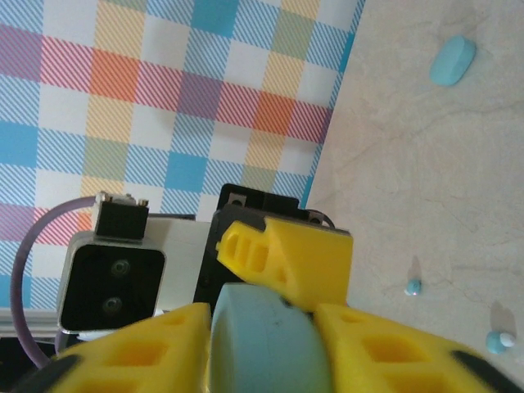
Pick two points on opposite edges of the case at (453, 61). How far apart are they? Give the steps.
Physical size ≈ 4.1 cm
Edges: (438, 53), (467, 69)
Apparent size = √((467 - 438)² + (69 - 53)²) = 33 px
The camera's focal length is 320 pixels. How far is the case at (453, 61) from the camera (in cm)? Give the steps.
Distance = focal length × physical size / apparent size = 320 × 4.1 / 33 = 39.8 cm
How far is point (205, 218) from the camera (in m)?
0.797
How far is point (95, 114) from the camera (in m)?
0.666
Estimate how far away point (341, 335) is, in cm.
7.2
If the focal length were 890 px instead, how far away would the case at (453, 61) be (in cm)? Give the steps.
Distance = focal length × physical size / apparent size = 890 × 4.1 / 33 = 110.6 cm
